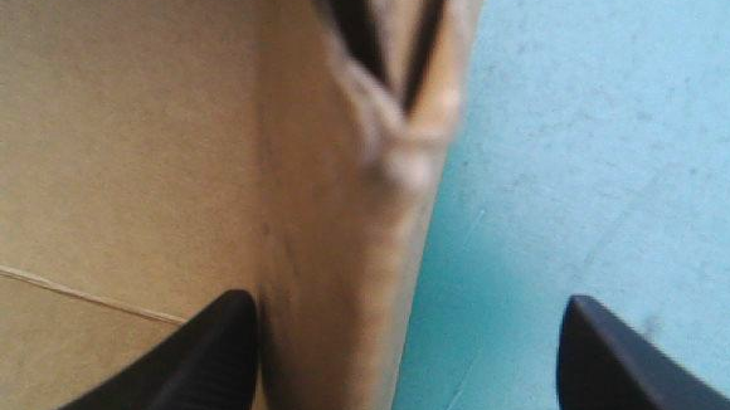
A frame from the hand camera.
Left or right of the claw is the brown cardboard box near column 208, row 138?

left

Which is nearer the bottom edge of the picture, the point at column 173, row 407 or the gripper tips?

the point at column 173, row 407

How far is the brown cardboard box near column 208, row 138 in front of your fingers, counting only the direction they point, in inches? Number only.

4.1

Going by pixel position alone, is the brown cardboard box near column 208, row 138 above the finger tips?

yes

